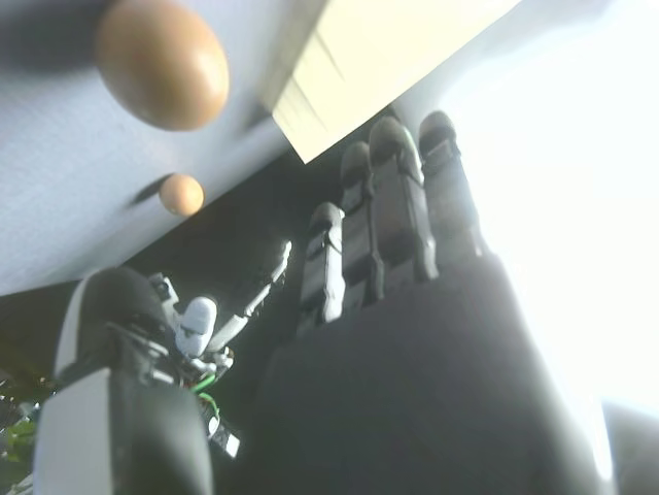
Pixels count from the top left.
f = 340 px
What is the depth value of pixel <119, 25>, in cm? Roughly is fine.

About 11 centimeters.

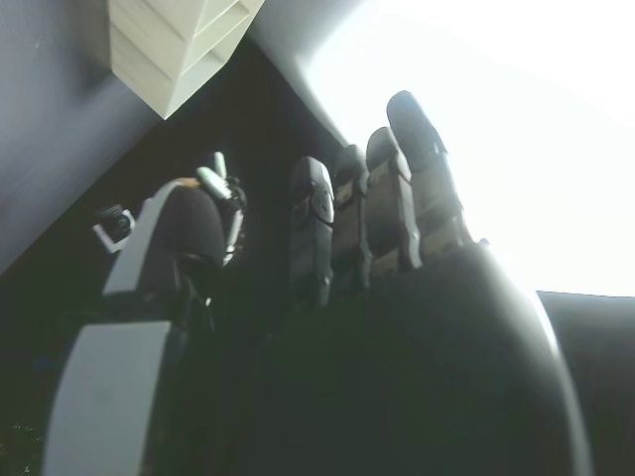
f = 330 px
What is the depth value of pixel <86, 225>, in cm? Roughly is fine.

About 82 centimeters.

